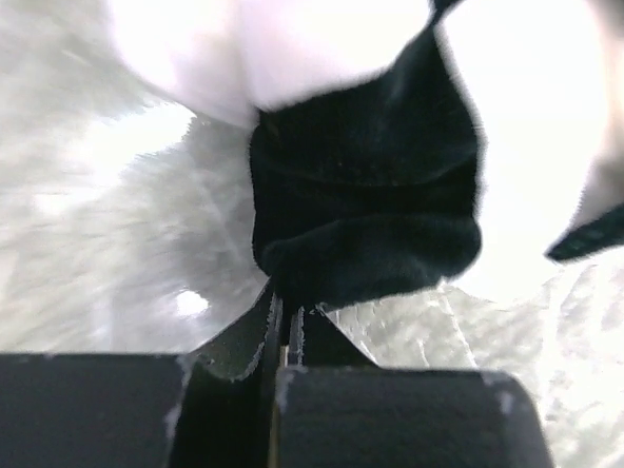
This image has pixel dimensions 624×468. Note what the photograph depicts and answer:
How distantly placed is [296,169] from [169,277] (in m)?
0.075

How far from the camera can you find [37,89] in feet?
0.509

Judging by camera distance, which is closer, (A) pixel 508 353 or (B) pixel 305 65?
(B) pixel 305 65

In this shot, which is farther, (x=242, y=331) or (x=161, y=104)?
(x=161, y=104)

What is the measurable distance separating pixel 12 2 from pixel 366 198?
147mm

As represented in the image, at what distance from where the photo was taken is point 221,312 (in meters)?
0.189

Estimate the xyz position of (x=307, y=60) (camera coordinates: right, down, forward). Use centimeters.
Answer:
(-0.2, -6.2, 14.7)

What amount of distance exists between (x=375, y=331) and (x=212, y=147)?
118mm

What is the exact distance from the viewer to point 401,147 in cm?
15.4

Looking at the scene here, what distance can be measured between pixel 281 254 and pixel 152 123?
7.8 centimetres

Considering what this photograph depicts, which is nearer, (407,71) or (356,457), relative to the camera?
(356,457)

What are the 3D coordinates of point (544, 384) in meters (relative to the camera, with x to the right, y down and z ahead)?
(0.136, 0.088, 0.238)

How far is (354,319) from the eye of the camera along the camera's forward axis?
0.204m

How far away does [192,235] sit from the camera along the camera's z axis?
17.9 cm

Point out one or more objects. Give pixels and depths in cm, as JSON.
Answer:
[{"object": "pillowcase", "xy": [365, 193], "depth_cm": 15.7}]

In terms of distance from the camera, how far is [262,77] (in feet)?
0.500

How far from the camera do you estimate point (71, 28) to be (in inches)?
6.03

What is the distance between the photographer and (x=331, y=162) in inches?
6.16
